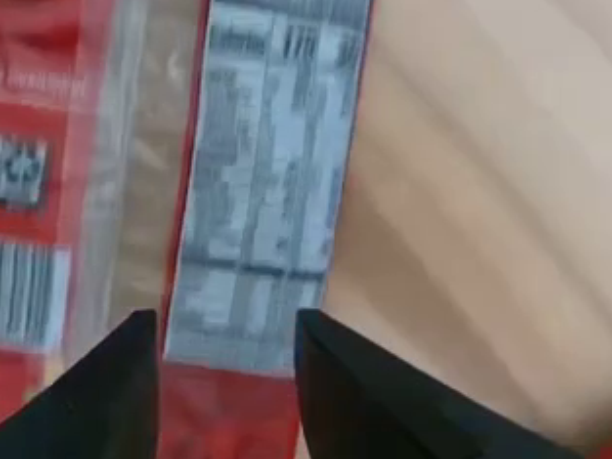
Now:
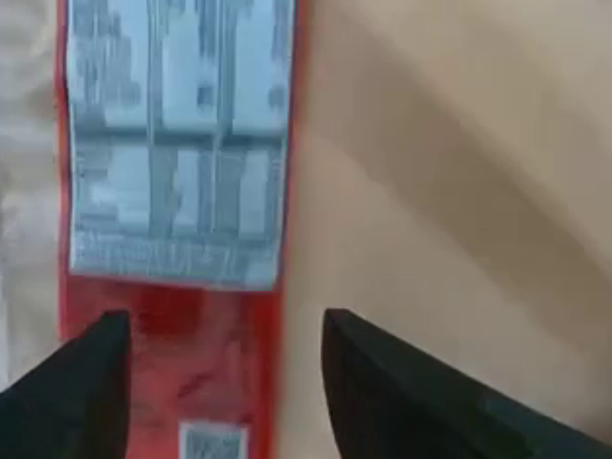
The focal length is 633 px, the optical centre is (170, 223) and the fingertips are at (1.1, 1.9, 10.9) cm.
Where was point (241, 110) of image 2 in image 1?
[303, 256]
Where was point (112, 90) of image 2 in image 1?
[216, 233]
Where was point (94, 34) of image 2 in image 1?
[209, 193]
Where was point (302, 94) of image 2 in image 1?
[337, 248]
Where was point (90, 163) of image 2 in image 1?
[190, 280]
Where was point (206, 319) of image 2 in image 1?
[260, 397]
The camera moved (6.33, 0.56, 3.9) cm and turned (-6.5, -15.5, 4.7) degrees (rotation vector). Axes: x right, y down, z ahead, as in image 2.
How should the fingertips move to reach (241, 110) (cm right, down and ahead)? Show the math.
Match in image 1: (303, 256)
Lens distortion: small
Corrected for the turn = (303, 256) rotated by (6.5, 15.5, -4.7) degrees = (497, 164)
Shift in x = 497 - 241 = 256 px
Pixels from centre = 497 - 170 = 327 px
Depth = (focal length × move right - pixels from centre × move ahead) / shift = (633 × 6.33 - 327 × 3.9) / 256 = (4006.89 - 1275.3) / 256 = 2731.59 / 256 = 10.7 cm
Right of the camera = (x - centre x) × depth / focal length = (241 - 170) × 10.7 / 633 = 1.2 cm
Down from the camera = (y - centre y) × depth / focal length = (110 - 223) × 10.7 / 633 = -1.9 cm
Offset = (right, down, depth) - fingertips = (1.2, -1.9, 10.7) - (1.1, 1.9, 10.9) = (0.1, -3.8, -0.2) cm
Between the fingers? no
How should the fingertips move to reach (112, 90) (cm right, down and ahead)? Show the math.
Match in image 1: (216, 233)
Lens distortion: small
Corrected for the turn = (216, 233) rotated by (6.5, 15.5, -4.7) degrees = (394, 148)
Shift in x = 394 - 112 = 282 px
Pixels from centre = 394 - 170 = 224 px
Depth = (focal length × move right - pixels from centre × move ahead) / shift = (633 × 6.33 - 224 × 3.9) / 282 = (4006.89 - 873.6) / 282 = 3133.29 / 282 = 11.1 cm
Right of the camera = (x - centre x) × depth / focal length = (112 - 170) × 11.1 / 633 = -1.0 cm
Down from the camera = (y - centre y) × depth / focal length = (90 - 223) × 11.1 / 633 = -2.3 cm
Offset = (right, down, depth) - fingertips = (-1.0, -2.3, 11.1) - (1.1, 1.9, 10.9) = (-2.1, -4.2, 0.2) cm
Between the fingers? no
